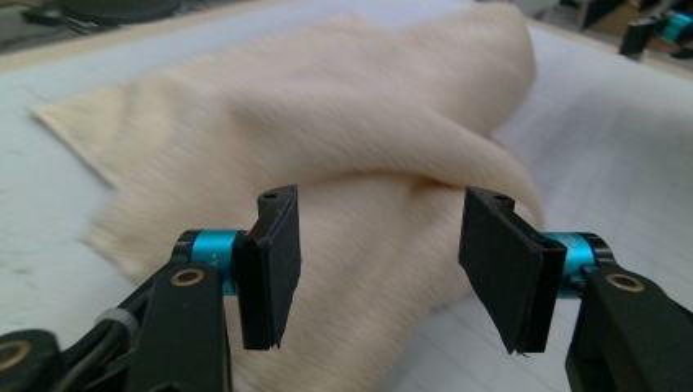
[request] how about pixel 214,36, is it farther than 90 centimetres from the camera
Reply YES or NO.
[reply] NO
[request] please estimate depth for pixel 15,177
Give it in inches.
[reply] about 8 inches
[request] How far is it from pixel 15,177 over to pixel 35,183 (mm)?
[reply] about 14 millimetres
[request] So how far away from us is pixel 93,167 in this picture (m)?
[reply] about 0.22 metres
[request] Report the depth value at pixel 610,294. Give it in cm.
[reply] about 6 centimetres
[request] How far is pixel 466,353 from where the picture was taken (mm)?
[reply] about 165 millimetres
